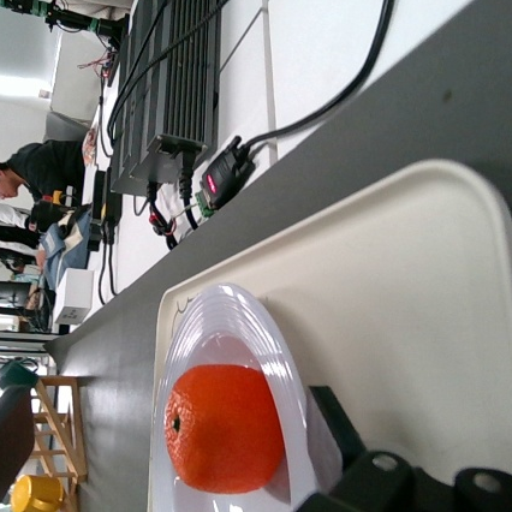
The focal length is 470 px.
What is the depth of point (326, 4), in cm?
31.0
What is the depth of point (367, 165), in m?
0.234
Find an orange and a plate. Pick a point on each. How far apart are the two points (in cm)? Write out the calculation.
Orange: at (220, 422), depth ≈ 24.0 cm
Plate: at (226, 326), depth ≈ 29.1 cm
Gap in the image plane ≈ 4.1 cm
Depth gap = 29.1 - 24.0 = 5.1 cm
Distance = √(gap in the image plane² + depth gap²) = √(4.1² + 5.1²) = 6.5 cm
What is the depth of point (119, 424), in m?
0.632
